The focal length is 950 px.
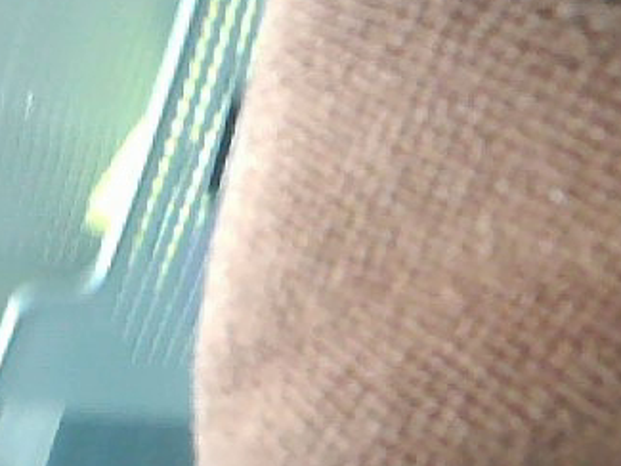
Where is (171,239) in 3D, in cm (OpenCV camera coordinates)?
(-7.6, 0.4, 52.8)

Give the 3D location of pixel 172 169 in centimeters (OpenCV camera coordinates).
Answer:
(-7.4, -3.4, 52.2)

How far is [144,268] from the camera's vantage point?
0.526 m

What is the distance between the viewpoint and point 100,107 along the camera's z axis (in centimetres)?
78.5

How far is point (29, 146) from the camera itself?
2.517 feet

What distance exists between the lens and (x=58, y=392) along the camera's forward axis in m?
0.538

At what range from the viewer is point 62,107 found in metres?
0.769

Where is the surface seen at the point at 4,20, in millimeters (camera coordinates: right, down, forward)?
(-223, -155, 724)

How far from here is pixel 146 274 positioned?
0.527 m

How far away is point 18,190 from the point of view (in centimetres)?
77.5

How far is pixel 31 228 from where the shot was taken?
2.597 ft

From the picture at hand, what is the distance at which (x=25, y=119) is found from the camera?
75.8cm

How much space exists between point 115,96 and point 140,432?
0.885ft
